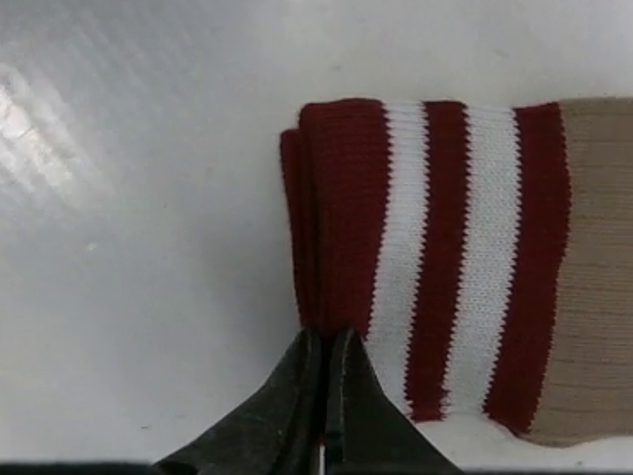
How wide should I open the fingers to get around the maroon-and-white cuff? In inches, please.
around 2.4 inches

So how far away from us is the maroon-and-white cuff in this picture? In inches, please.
around 5.9 inches

